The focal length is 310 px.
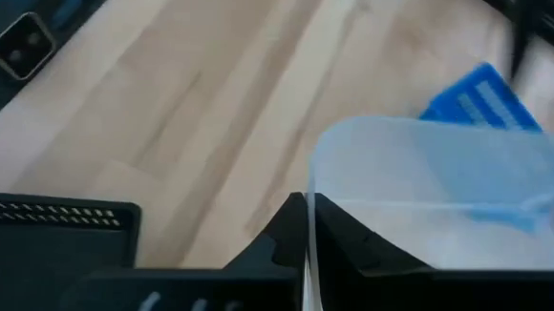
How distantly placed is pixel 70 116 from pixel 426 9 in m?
0.45

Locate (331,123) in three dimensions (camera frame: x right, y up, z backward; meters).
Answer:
(0.057, 0.033, -0.324)

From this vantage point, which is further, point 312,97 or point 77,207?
point 312,97

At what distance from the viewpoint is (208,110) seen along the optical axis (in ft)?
0.95

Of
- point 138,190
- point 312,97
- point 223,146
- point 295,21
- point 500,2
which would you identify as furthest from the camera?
point 500,2

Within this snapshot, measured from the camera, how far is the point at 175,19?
31.0 cm

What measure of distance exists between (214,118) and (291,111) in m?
0.08

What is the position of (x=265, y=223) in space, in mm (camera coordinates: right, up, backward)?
(-11, -60, -274)

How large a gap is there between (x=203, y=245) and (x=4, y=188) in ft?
0.50

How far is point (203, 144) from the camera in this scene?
280mm

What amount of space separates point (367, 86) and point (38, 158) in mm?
323

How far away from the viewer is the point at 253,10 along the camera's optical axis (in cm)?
34.1

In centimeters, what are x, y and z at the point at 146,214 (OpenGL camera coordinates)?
(-10.5, -4.7, -24.9)

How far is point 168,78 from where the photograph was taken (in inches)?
11.38

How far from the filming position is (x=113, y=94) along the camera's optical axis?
10.63 inches

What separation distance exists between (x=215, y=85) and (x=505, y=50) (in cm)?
43.1

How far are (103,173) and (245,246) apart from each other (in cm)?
13.1

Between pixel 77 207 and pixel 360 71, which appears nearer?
pixel 77 207

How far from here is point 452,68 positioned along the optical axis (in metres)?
0.41

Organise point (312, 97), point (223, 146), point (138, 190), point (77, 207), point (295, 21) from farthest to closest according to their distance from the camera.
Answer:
1. point (295, 21)
2. point (312, 97)
3. point (223, 146)
4. point (138, 190)
5. point (77, 207)

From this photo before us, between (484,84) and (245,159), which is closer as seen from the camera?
(245,159)

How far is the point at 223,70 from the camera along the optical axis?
308mm

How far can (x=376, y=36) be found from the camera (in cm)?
38.2
